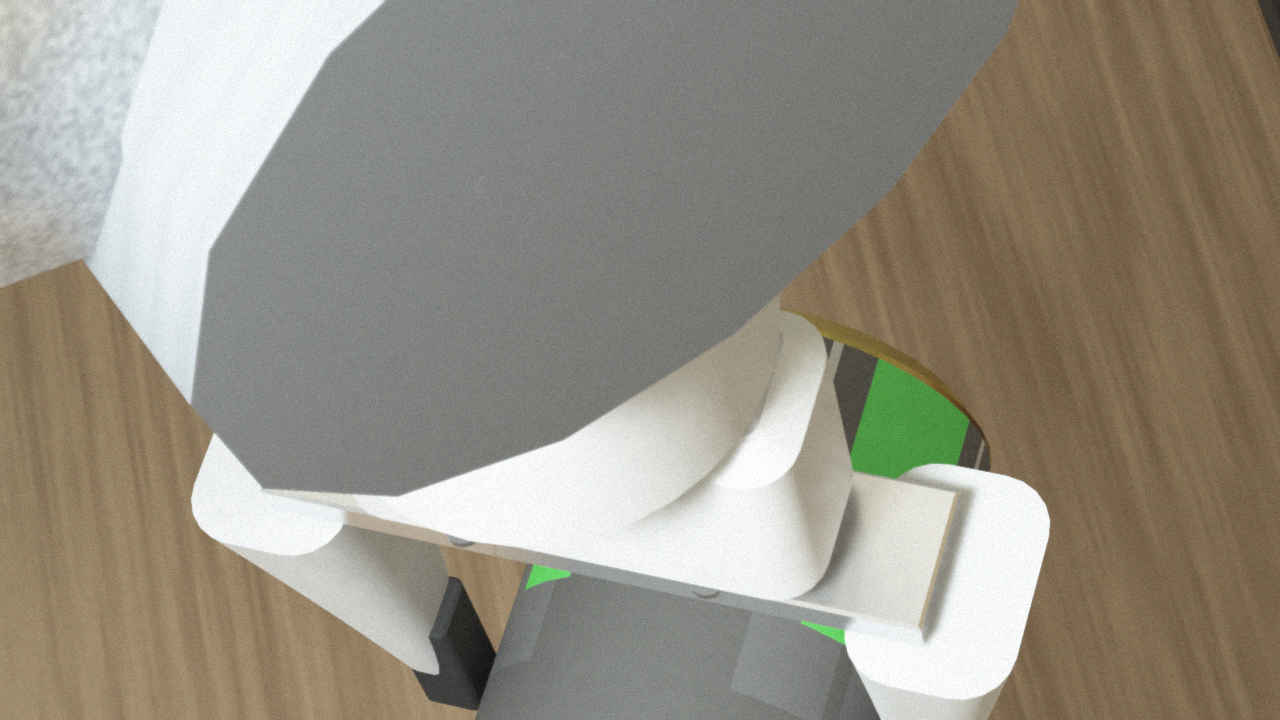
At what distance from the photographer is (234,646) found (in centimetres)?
87.5

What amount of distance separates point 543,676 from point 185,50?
0.251m

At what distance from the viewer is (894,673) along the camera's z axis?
444 millimetres

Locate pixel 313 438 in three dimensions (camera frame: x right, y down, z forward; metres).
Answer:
(-0.029, 0.007, 0.305)

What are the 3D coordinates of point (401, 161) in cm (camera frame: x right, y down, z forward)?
(-1.9, -1.6, 27.9)

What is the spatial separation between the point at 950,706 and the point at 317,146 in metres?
0.199

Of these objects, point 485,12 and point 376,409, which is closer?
point 485,12

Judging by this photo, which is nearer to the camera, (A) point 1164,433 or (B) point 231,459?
(B) point 231,459

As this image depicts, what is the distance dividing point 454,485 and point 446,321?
90 mm

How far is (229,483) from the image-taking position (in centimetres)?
47.3

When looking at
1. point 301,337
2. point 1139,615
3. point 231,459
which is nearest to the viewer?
point 301,337

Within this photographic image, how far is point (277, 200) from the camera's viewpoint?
10.70 inches

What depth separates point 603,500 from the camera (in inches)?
15.60

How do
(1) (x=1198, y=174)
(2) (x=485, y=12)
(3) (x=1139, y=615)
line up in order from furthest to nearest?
(1) (x=1198, y=174) → (3) (x=1139, y=615) → (2) (x=485, y=12)

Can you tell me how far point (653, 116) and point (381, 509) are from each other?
0.530 ft

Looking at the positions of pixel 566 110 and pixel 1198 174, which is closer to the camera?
pixel 566 110

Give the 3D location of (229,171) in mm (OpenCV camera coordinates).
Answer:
(-32, -15, 269)

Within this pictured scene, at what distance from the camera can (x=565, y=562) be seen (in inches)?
17.92

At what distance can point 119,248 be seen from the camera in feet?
0.940

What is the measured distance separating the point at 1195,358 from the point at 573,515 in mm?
542

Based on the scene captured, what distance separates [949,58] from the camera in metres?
0.326

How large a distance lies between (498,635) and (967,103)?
20.7cm

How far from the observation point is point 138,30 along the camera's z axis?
272mm
